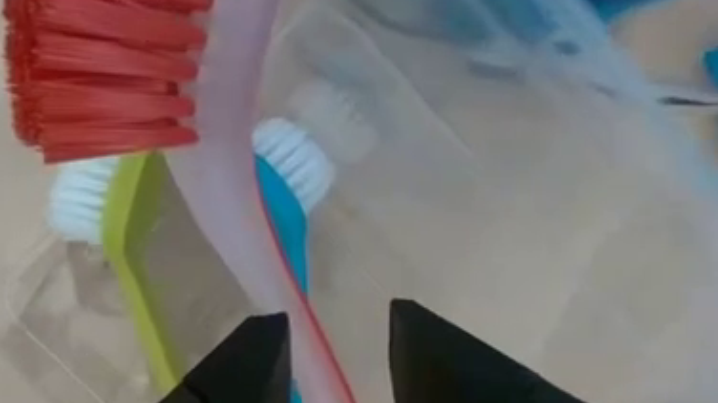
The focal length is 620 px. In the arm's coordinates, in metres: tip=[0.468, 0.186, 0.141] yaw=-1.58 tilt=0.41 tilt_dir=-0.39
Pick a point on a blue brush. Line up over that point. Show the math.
Blue brush: at (291, 197)
Spot straight below the gripper: (249, 273)
Gap right in the image ≈ 0.010 m
Gap up in the image ≈ 0.027 m
Image right, in the arm's axes = (cos(yaw), sin(yaw)) = (cos(-1.58), sin(-1.58)) = (-0.009, -1.000)
Image up, in the arm's axes = (-sin(yaw), cos(yaw)) = (1.000, -0.009)
Move = gap right × image right + gap up × image up = 0.010 × (-0.009, -1.000) + 0.027 × (1.000, -0.009) = (0.027, -0.010) m
Goal = tip + move = (0.468, 0.186) + (0.027, -0.010) = (0.495, 0.176) m
Distance to move = √(0.027² + (-0.010)²) = 0.029 m
Lined up before the move (within 0.02 m)? 0.029 ≥ 0.02, so no
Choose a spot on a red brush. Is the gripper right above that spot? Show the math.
Red brush: at (121, 18)
Spot straight below the gripper: (249, 273)
Gap right in the image ≈ -0.036 m
Gap up in the image ≈ 0.051 m
Image right, in the arm's axes = (cos(yaw), sin(yaw)) = (cos(-1.58), sin(-1.58)) = (-0.009, -1.000)
Image up, in the arm's axes = (-sin(yaw), cos(yaw)) = (1.000, -0.009)
Move = gap right × image right + gap up × image up = -0.036 × (-0.009, -1.000) + 0.051 × (1.000, -0.009) = (0.051, 0.036) m
Goal = tip + move = (0.468, 0.186) + (0.051, 0.036) = (0.519, 0.222) m
Distance to move = √(0.051² + 0.036²) = 0.062 m
Lined up (within 0.02 m)? 0.062 ≥ 0.02, so no
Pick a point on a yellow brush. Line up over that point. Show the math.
Yellow brush: at (134, 254)
Spot straight below the gripper: (249, 273)
Gap right in the image ≈ -0.043 m
Gap up in the image ≈ 0.008 m
Image right, in the arm's axes = (cos(yaw), sin(yaw)) = (cos(-1.58), sin(-1.58)) = (-0.009, -1.000)
Image up, in the arm's axes = (-sin(yaw), cos(yaw)) = (1.000, -0.009)
Move = gap right × image right + gap up × image up = -0.043 × (-0.009, -1.000) + 0.008 × (1.000, -0.009) = (0.008, 0.043) m
Goal = tip + move = (0.468, 0.186) + (0.008, 0.043) = (0.476, 0.229) m
Distance to move = √(0.008² + 0.043²) = 0.044 m
Lined up before the move (within 0.02 m)? 0.044 ≥ 0.02, so no
